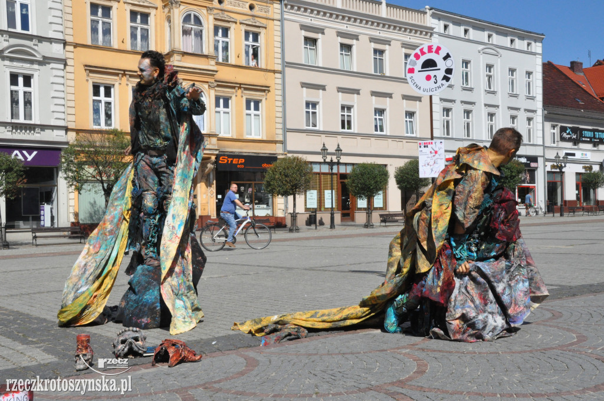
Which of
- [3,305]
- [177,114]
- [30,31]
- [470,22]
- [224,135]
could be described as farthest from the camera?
[470,22]

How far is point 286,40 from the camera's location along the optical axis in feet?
110

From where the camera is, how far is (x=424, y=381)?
4.19m

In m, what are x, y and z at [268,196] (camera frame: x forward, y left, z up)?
(33.03, 1.66, 0.19)

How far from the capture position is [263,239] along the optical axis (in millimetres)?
18031

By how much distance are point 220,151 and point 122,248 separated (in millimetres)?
24490

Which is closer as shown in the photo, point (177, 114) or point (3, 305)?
point (177, 114)

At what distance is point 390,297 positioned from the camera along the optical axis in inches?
225

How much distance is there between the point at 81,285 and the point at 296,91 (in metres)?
28.4

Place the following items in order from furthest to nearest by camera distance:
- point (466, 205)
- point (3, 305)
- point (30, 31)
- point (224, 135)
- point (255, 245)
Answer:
point (224, 135) → point (30, 31) → point (255, 245) → point (3, 305) → point (466, 205)

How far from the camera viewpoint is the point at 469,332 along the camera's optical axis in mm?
5289

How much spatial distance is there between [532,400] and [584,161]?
50636 millimetres

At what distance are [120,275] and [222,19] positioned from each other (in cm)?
2171

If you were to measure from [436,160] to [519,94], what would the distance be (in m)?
39.2

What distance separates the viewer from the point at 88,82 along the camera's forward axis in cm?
2741

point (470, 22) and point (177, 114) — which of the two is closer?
point (177, 114)

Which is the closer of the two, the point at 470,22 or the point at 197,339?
the point at 197,339

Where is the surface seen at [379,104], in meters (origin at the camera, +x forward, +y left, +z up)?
(37.25, -4.37, 5.40)

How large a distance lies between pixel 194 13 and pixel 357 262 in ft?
66.5

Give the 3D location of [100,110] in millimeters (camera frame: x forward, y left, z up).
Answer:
(27766, 8453, 3775)

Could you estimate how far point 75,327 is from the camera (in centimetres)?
625

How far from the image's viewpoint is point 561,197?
47.9 metres

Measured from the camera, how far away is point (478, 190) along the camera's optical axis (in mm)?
5328
